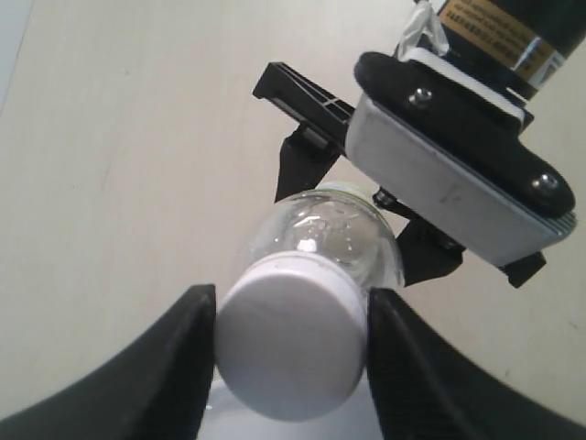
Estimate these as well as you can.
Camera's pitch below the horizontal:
66 deg
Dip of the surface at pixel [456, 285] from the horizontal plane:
0 deg
